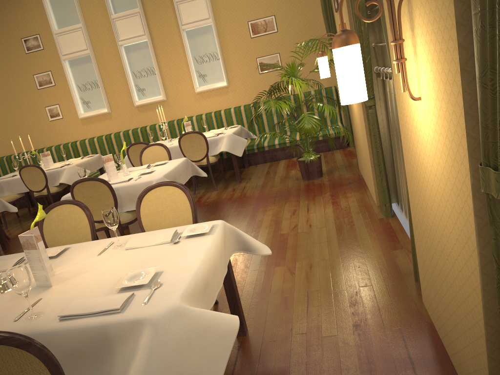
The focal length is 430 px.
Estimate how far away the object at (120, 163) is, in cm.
517.6
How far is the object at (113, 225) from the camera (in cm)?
246.0
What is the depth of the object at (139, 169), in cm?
515.3
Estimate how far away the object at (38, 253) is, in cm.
214.6
